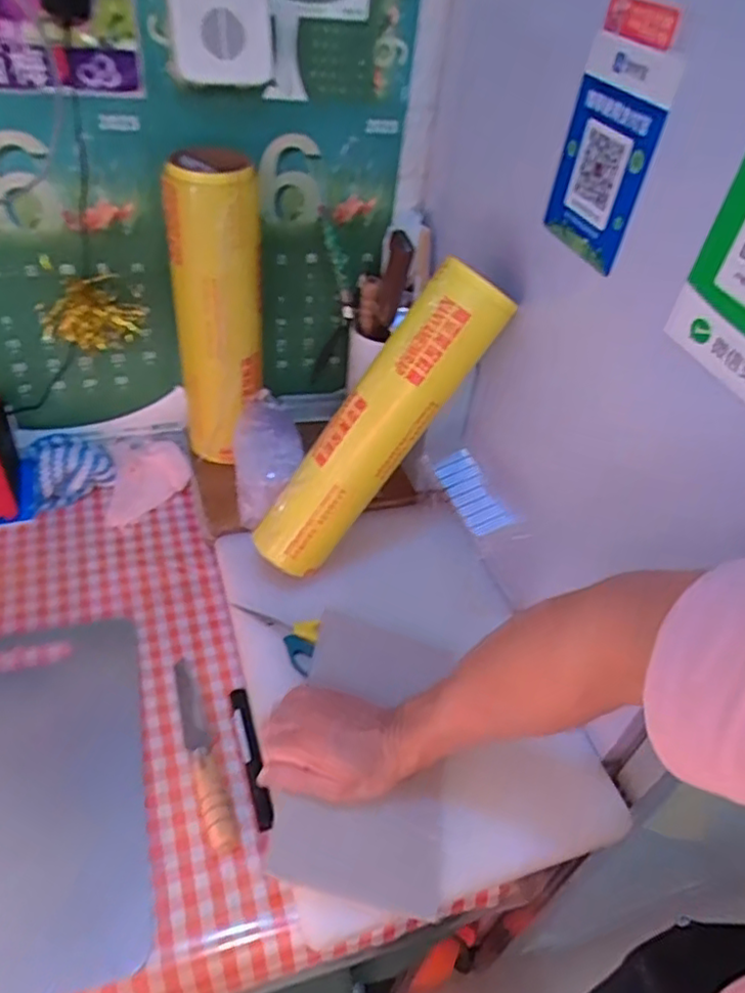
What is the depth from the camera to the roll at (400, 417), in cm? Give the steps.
Edge pixels: (486, 279), (272, 564)
Physical size across the view ≈ 37.7 cm
Size in pixels = sqrt((486 - 272)^2 + (564 - 279)^2) = 356 px
Focal length ≈ 660 px
Distance = focal length * physical size / size in pixels = 660 * 37.7 / 356 = 69.9 cm
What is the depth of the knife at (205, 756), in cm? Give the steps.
Edge pixels: (175, 662), (229, 853)
Physical size across the view ≈ 18.8 cm
Size in pixels = sqrt((229 - 175)^2 + (853 - 662)^2) = 198 px
Distance = focal length * physical size / size in pixels = 660 * 18.8 / 198 = 62.7 cm
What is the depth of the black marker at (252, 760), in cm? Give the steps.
Edge pixels: (236, 688), (268, 831)
Physical size across the view ≈ 13.7 cm
Size in pixels = sqrt((268 - 236)^2 + (831 - 688)^2) = 147 px
Distance = focal length * physical size / size in pixels = 660 * 13.7 / 147 = 61.5 cm
